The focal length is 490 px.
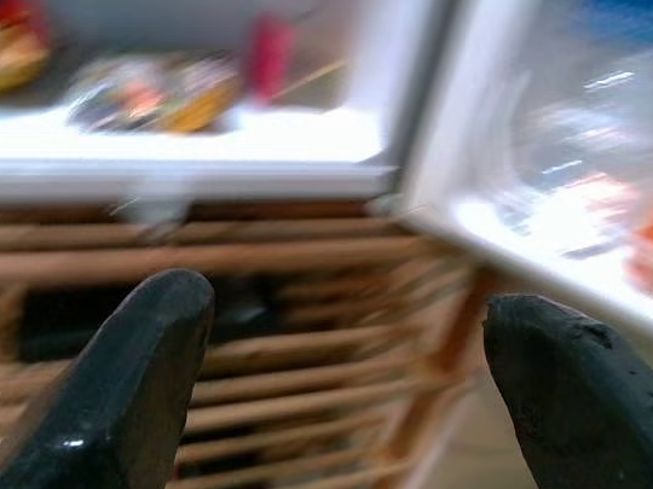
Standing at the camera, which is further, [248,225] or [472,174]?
[248,225]

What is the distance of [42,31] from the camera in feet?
1.35

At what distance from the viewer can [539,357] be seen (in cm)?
8.1

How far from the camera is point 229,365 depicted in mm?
486

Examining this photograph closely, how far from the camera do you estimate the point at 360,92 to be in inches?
14.32

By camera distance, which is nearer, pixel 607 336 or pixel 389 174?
pixel 607 336

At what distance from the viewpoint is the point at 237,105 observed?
41.0 centimetres

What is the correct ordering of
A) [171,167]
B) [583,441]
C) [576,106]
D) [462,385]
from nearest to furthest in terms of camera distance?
[583,441] < [576,106] < [171,167] < [462,385]

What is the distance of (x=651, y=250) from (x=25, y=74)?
16.80 inches

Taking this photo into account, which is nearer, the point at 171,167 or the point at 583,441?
the point at 583,441

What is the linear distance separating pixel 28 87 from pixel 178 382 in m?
0.40

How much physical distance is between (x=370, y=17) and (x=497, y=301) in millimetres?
294

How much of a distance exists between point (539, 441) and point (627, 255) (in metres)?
0.17

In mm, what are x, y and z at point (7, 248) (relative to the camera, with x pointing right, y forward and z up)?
(-204, 300, -2)

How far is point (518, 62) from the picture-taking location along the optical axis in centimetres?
21.8

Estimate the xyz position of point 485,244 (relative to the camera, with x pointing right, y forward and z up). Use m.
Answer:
(0.083, 0.254, 0.000)

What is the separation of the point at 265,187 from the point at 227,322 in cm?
19.1

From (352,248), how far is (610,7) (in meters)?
0.20

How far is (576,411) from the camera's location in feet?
0.24

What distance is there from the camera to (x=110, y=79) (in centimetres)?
36.1

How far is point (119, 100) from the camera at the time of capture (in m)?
0.35

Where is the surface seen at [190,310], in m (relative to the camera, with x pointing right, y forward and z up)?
(-0.024, 0.083, -0.012)

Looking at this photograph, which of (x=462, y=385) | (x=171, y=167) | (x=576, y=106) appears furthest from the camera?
(x=462, y=385)
